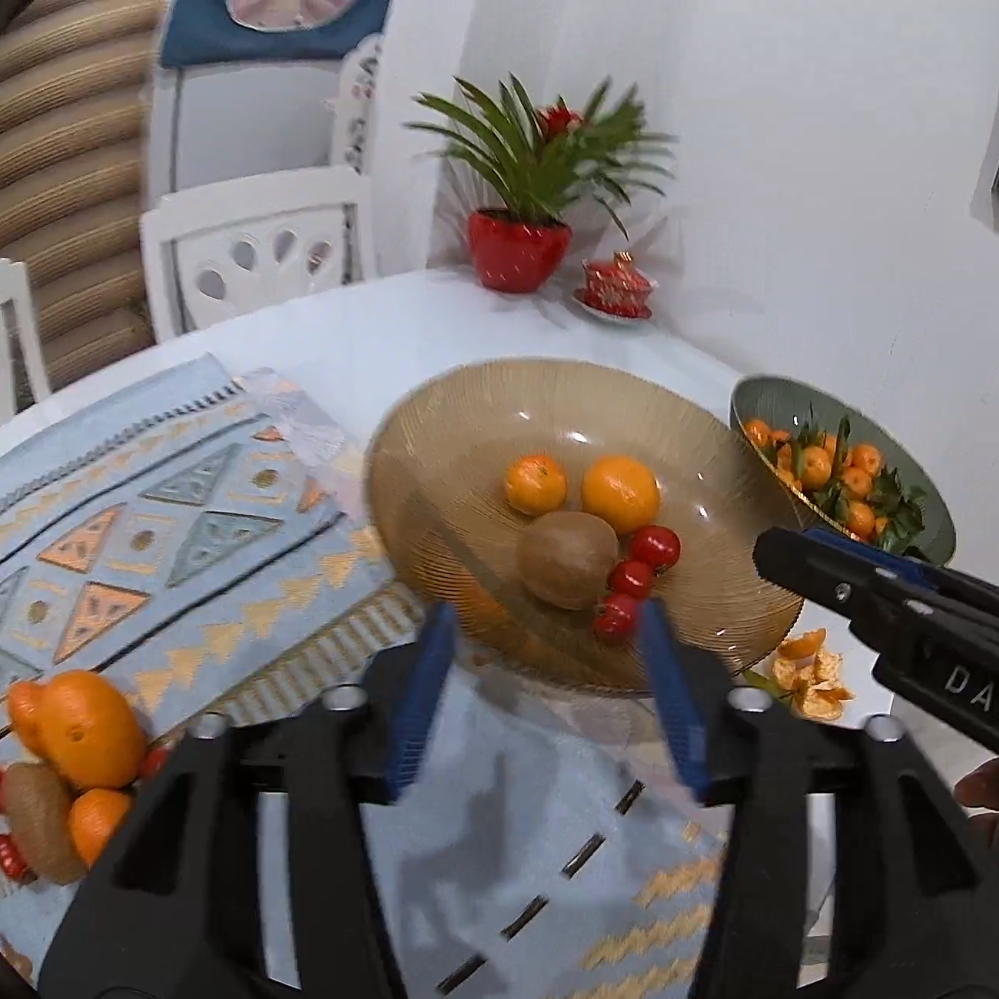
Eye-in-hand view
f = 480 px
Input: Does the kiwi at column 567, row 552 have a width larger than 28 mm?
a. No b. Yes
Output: b
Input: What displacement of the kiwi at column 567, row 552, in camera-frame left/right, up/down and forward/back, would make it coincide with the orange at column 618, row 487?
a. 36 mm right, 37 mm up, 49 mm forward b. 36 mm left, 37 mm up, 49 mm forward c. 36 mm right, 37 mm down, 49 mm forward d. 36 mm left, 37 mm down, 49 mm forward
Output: a
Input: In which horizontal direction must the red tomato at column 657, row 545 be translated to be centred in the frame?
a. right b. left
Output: b
